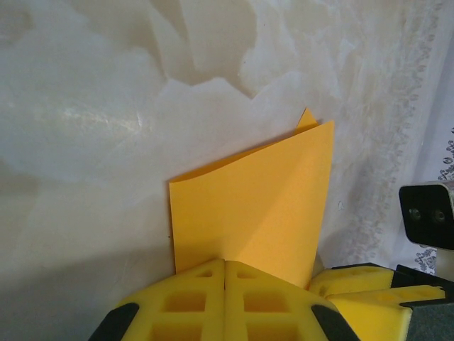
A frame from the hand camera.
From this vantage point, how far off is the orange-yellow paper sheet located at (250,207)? The range from the camera to the orange-yellow paper sheet located at (250,207) is 10.2 cm.
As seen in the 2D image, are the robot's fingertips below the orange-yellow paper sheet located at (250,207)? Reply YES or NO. YES.
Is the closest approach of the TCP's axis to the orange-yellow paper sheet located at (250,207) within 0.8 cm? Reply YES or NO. NO
